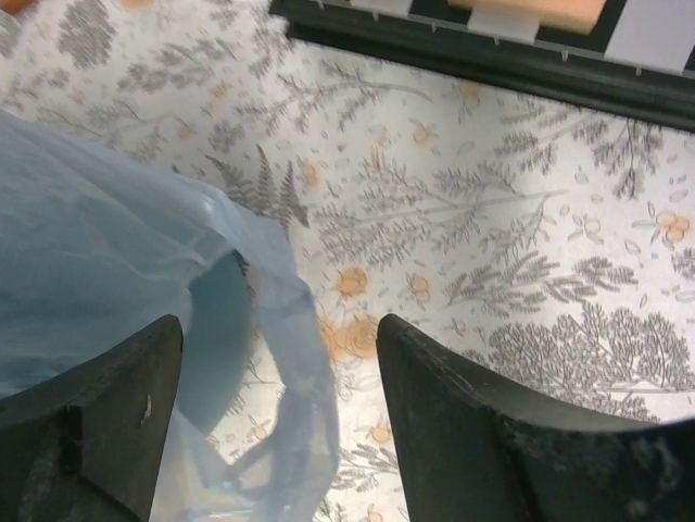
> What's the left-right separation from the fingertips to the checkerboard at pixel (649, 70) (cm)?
18.7 to the right
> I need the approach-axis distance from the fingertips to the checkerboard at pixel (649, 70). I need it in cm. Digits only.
14.6
